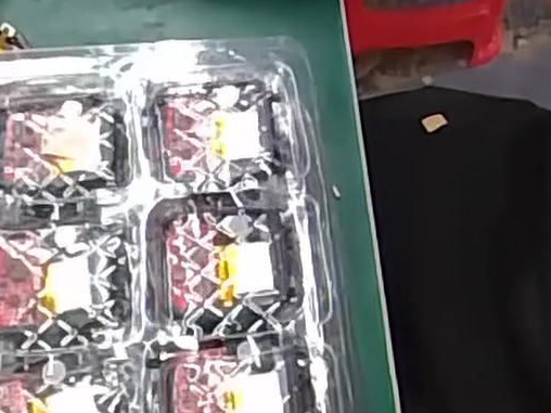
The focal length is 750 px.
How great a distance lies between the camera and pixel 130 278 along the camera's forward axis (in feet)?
0.783

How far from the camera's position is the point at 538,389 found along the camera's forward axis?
42.2 centimetres

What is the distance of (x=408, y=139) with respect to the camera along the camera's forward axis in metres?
0.542

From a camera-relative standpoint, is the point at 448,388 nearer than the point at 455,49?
Yes

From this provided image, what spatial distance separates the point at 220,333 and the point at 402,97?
40.7 centimetres

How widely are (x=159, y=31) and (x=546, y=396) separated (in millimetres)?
287

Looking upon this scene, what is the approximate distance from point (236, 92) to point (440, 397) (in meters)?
0.266

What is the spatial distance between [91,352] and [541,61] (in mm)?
1126

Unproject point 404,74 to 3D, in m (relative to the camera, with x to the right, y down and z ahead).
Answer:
(0.217, -0.223, 1.257)

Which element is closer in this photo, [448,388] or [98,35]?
[98,35]

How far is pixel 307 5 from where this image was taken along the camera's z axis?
0.350 metres

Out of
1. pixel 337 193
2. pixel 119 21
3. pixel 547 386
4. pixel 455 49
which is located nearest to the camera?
pixel 337 193

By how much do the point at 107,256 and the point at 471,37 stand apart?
108.9cm

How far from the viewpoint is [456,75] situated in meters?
1.231

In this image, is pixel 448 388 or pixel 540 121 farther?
pixel 540 121

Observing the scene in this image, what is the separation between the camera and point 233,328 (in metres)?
0.236

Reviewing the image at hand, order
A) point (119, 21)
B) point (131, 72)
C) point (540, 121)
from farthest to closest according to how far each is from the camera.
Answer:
point (540, 121) > point (119, 21) > point (131, 72)

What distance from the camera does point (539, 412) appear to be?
0.424 m

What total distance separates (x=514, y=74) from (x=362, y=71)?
24.9 cm

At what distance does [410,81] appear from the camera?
1253 mm

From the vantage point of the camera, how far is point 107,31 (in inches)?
13.56

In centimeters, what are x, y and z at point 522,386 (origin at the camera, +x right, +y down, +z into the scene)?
(14.1, 10.3, 42.6)

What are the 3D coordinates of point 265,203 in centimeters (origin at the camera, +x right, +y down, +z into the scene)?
(-0.3, -0.1, 25.3)
